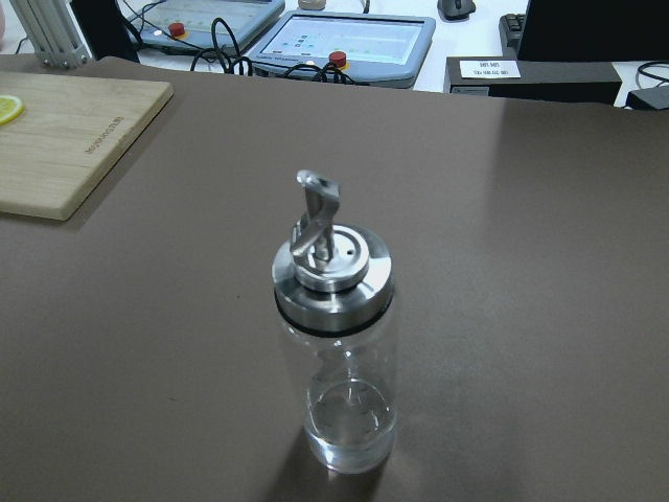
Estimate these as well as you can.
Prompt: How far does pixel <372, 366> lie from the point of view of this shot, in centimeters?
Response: 22.7 centimeters.

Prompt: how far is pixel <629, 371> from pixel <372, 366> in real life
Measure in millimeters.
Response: 218 millimeters.

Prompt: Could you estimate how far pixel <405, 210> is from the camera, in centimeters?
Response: 45.6 centimeters.

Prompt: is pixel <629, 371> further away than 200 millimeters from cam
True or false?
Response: True.

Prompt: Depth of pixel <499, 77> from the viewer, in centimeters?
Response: 66.7 centimeters.

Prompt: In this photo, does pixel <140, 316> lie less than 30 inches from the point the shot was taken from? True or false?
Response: True.

